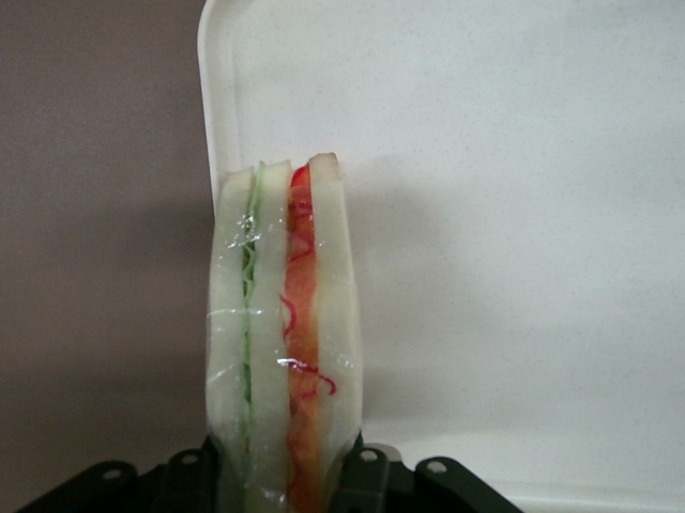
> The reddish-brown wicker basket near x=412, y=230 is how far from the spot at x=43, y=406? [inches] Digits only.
Can't see any reddish-brown wicker basket.
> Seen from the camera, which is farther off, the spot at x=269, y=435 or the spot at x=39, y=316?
spot at x=39, y=316
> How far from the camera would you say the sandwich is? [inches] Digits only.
4.6
